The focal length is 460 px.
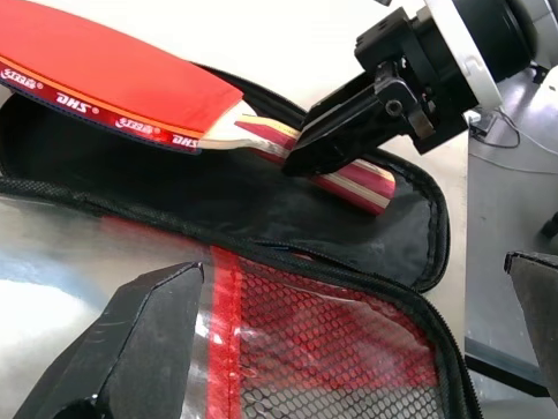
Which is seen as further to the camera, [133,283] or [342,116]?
[342,116]

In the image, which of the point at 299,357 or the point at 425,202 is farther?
the point at 425,202

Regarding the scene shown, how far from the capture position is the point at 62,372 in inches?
2.49

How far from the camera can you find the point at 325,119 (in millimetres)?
226

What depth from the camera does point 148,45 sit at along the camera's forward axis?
0.263m

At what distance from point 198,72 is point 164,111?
6.4 cm

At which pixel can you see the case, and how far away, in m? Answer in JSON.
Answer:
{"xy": [323, 333], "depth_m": 0.188}

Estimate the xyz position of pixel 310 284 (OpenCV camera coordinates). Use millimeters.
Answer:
(15, 34, 206)

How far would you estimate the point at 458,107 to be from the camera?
0.198m

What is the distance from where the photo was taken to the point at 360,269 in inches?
8.67

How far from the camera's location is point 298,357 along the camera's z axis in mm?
174

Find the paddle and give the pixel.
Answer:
(81,62)

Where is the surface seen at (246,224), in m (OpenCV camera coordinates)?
(-0.017, 0.008, 0.241)

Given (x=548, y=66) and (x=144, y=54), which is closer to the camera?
(x=548, y=66)

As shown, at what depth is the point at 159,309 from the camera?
0.080m

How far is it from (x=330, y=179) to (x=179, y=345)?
17.3 centimetres

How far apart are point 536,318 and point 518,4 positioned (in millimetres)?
151

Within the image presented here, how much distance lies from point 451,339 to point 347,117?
0.112 m

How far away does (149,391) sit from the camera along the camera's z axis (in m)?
0.072
